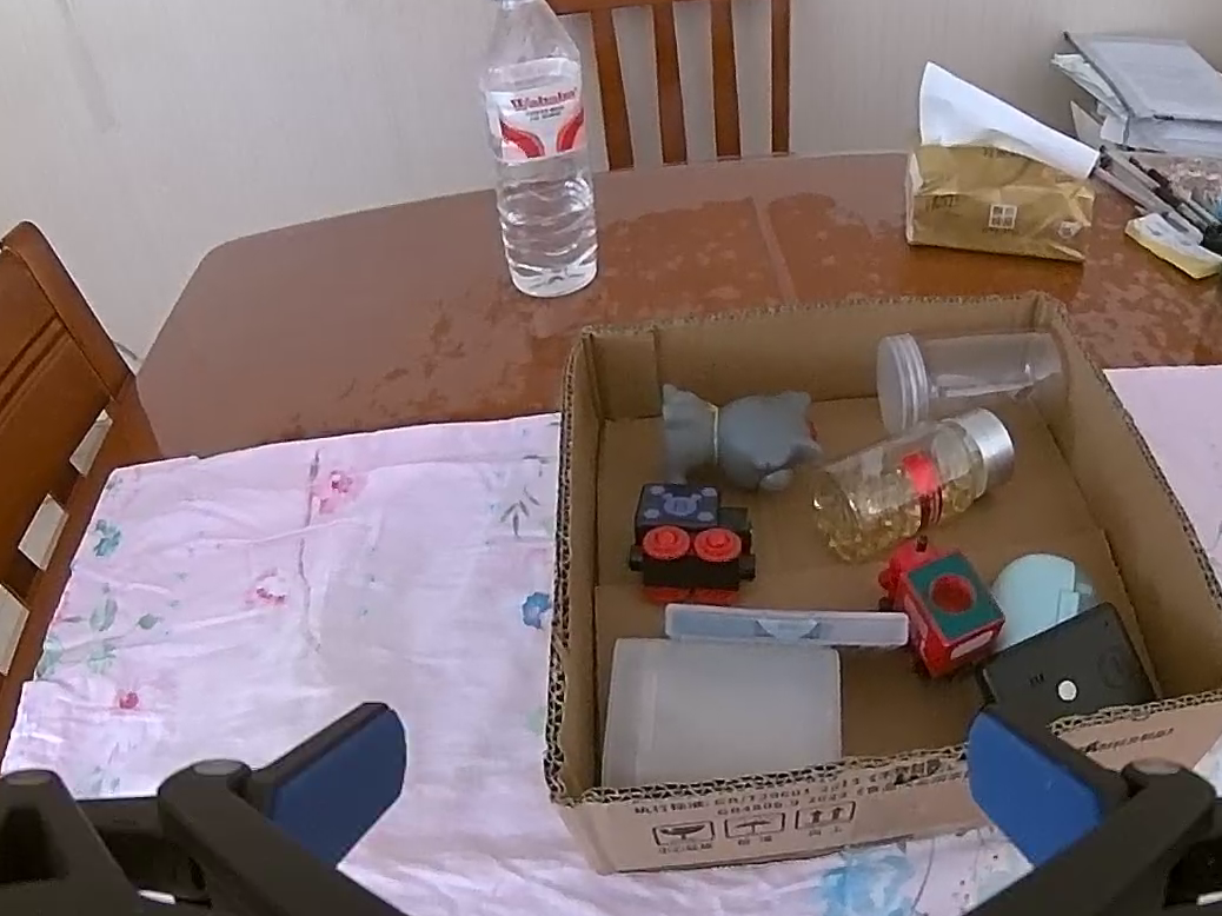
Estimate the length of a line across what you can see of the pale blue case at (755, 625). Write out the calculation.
Physical size ≈ 9.2 cm
Opposite edges: (664, 623), (908, 631)
Size in the image = sqrt((908 - 664)^2 + (631 - 623)^2) = 244 px
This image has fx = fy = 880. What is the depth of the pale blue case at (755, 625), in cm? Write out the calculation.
Distance from the camera = focal length * physical size / size in the image = 880 * 9.2 / 244 = 33.2 cm
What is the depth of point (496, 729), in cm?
36.0
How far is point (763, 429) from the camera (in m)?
0.395
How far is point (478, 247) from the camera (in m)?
0.624
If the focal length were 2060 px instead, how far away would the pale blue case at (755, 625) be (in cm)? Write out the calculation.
Distance from the camera = focal length * physical size / size in the image = 2060 * 9.2 / 244 = 77.7 cm
